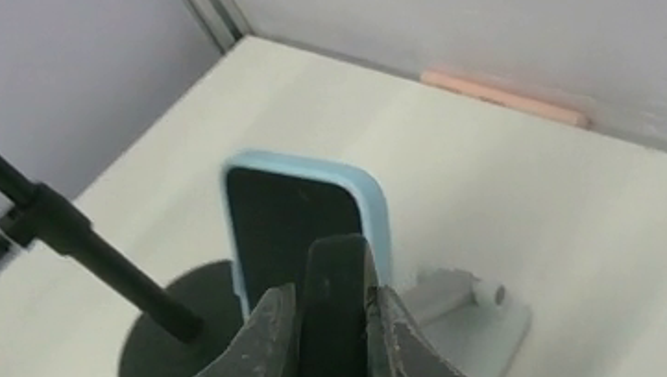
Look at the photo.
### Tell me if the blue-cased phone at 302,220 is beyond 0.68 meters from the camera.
no

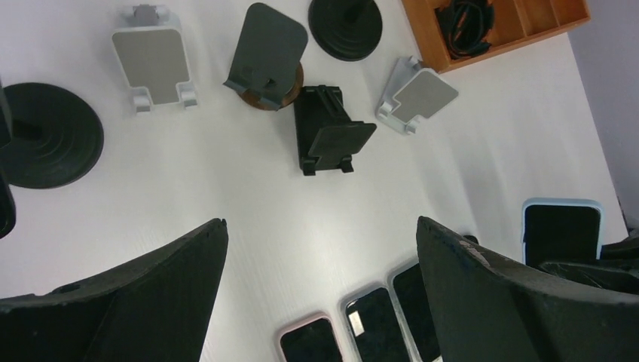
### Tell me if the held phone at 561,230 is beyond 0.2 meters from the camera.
yes

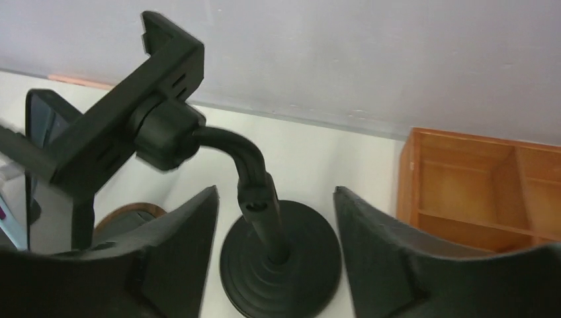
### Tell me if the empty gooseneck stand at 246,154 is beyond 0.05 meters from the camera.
yes

